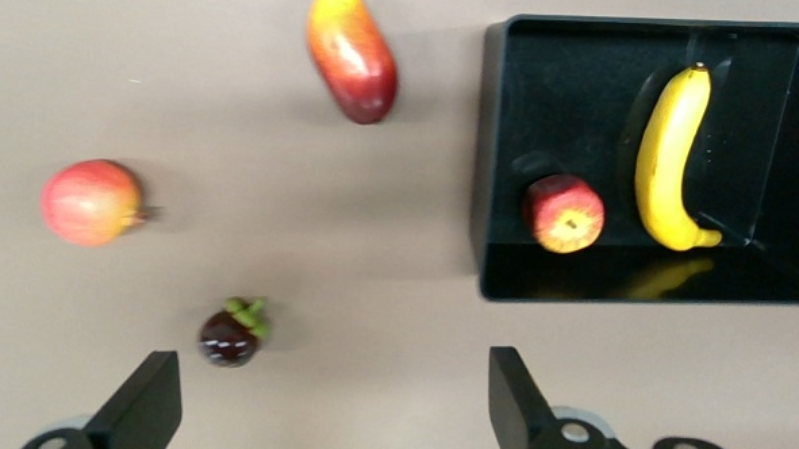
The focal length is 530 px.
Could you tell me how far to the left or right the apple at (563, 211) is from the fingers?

Right 0.182 m.

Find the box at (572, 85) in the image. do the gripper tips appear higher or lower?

Lower.

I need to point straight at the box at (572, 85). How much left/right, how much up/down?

Right 0.204 m; up 0.106 m.

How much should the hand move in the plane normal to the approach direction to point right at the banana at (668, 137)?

Right 0.285 m; up 0.058 m.

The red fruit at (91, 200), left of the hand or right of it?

Left.

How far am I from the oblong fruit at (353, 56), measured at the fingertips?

0.314 m.

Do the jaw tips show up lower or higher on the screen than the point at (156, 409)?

Higher.

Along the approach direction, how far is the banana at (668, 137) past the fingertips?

0.324 m.

